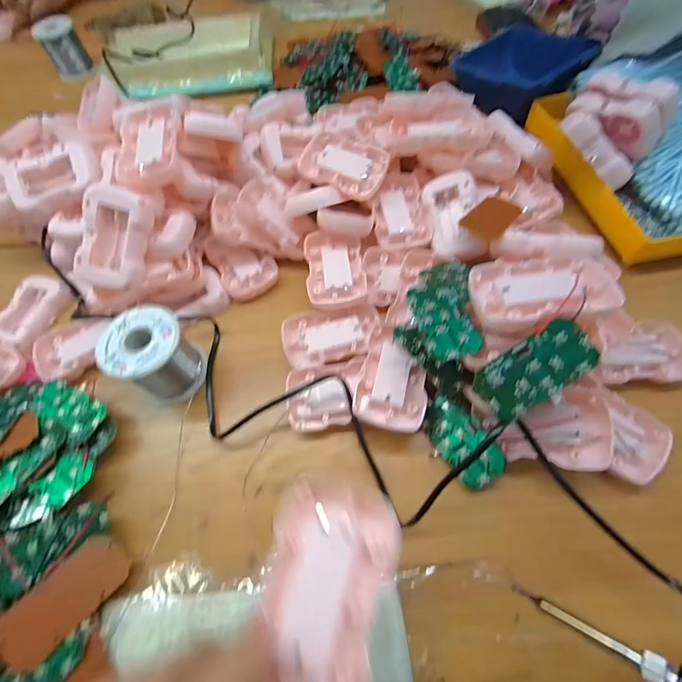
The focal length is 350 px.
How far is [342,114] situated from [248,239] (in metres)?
0.210

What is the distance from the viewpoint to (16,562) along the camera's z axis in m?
0.239

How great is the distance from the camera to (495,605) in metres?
0.234

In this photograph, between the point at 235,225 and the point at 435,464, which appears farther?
the point at 235,225

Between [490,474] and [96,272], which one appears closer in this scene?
[490,474]

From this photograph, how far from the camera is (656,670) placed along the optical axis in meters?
0.157

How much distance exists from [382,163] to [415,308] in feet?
0.576

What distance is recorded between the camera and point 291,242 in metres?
0.359

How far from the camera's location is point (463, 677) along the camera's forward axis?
0.716 ft

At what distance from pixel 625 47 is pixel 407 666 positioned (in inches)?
25.25

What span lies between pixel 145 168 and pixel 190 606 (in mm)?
343

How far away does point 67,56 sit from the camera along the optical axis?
1.896 ft

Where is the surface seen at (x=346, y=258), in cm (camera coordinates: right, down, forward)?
(0.5, -8.0, 34.3)

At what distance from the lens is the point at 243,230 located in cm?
34.7

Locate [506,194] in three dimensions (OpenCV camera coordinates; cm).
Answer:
(17.4, -15.4, 37.1)

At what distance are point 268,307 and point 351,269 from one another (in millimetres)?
95

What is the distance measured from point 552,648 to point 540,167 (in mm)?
411

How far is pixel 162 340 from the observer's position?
27.2 centimetres

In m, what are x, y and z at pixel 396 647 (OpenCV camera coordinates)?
(0.035, 0.192, 0.220)

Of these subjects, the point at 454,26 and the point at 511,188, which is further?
the point at 454,26

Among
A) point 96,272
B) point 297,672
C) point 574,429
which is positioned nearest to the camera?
point 297,672

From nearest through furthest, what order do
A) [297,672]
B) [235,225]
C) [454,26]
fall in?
[297,672], [235,225], [454,26]

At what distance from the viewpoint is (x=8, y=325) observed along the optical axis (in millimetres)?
339
